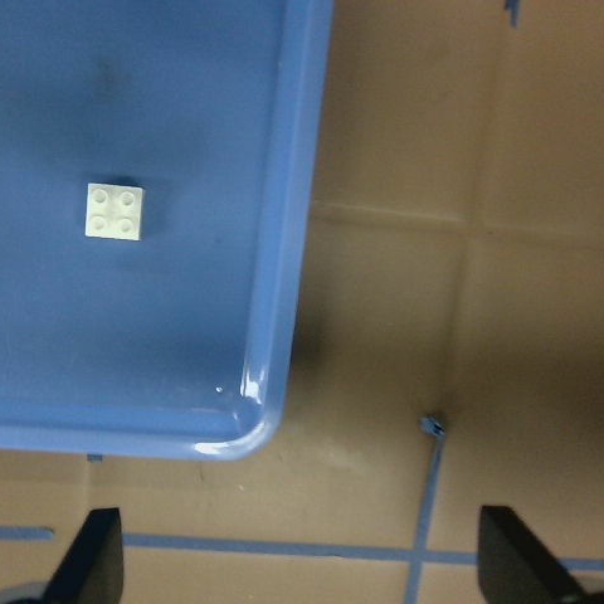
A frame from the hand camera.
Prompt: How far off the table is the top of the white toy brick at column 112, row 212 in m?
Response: 0.022 m.

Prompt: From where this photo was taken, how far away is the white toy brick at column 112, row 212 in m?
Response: 0.353 m.

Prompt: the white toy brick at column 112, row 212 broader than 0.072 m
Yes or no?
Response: No.

